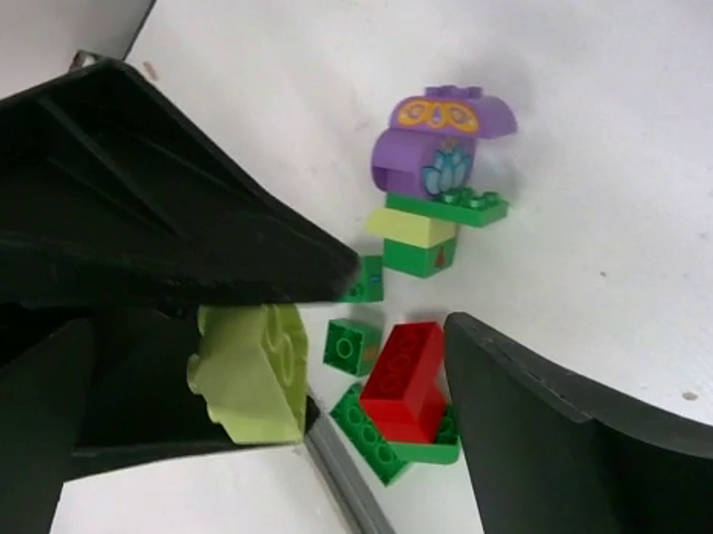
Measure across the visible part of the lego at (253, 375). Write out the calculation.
Physical size ≈ 3.0 cm
Opposite edges: (187, 375), (307, 375)
Size in pixels = 307 - 187 = 120 px
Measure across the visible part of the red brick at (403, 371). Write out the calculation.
Physical size ≈ 7.1 cm
Opposite edges: (403, 324), (403, 442)
Size in pixels = 442 - 324 = 118 px
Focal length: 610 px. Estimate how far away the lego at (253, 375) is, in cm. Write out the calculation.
Depth = focal length * physical size / size in pixels = 610 * 3.0 / 120 = 15.2 cm
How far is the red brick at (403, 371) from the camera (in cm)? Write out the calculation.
Depth = focal length * physical size / size in pixels = 610 * 7.1 / 118 = 36.7 cm
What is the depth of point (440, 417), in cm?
36.0
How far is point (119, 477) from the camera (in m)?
0.638
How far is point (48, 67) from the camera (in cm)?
69.0
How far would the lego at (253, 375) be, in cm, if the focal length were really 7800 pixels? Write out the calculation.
Depth = focal length * physical size / size in pixels = 7800 * 3.0 / 120 = 195.0 cm
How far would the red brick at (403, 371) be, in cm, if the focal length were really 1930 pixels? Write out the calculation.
Depth = focal length * physical size / size in pixels = 1930 * 7.1 / 118 = 116.1 cm
